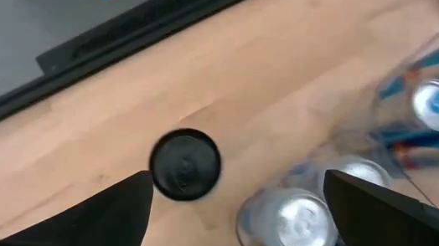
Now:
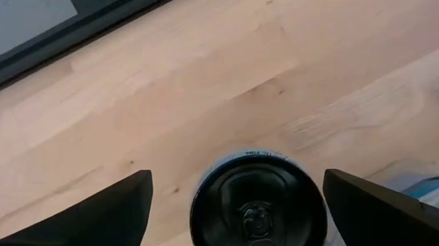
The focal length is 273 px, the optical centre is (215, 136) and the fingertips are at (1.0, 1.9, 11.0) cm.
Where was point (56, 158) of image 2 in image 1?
[38, 178]
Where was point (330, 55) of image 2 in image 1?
[242, 90]
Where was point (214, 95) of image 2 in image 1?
[161, 122]
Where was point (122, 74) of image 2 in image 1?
[90, 111]
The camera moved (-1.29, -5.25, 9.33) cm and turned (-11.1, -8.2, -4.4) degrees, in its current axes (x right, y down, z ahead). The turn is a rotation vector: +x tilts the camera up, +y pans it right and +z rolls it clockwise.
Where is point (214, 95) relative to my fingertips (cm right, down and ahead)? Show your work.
In image 1: (161, 122)
Lens distortion: small
Without the rotation = (161, 122) rotated by (11.1, 8.2, 4.4) degrees = (203, 66)
Disparity in y = 66 - 95 = -29 px
Pixels from centre = 66 - 136 = -70 px
Depth = (focal length · move down - pixels from centre · move ahead) / disparity = (273 · (-5.25) - (-70) · 9.33) / (-29) = (-1433.25 - (-653.1)) / (-29) = -780.15 / (-29) = 26.9 cm
Right of the camera = (x - centre x) · depth / focal length = (214 - 215) · 26.9 / 273 = -0.1 cm
Down from the camera = (y - centre y) · depth / focal length = (95 - 136) · 26.9 / 273 = -4.0 cm
From the fingertips = (right, down, depth) - fingertips = (-0.1, -4.0, 26.9) - (1.0, 1.9, 11.0) = (-1.1, -5.9, 15.9) cm
Is that point where the fingertips would close? no
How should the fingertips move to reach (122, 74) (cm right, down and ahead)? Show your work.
In image 1: (90, 111)
Lens distortion: small
Without the rotation = (90, 111) rotated by (11.1, 8.2, 4.4) degrees = (135, 51)
Disparity in y = 51 - 74 = -23 px
Pixels from centre = 51 - 136 = -85 px
Depth = (focal length · move down - pixels from centre · move ahead) / disparity = (273 · (-5.25) - (-85) · 9.33) / (-23) = (-1433.25 - (-793.05)) / (-23) = -640.2 / (-23) = 27.8 cm
Right of the camera = (x - centre x) · depth / focal length = (122 - 215) · 27.8 / 273 = -9.5 cm
Down from the camera = (y - centre y) · depth / focal length = (74 - 136) · 27.8 / 273 = -6.3 cm
From the fingertips = (right, down, depth) - fingertips = (-9.5, -6.3, 27.8) - (1.0, 1.9, 11.0) = (-10.5, -8.2, 16.8) cm
Is that point where the fingertips would close? no
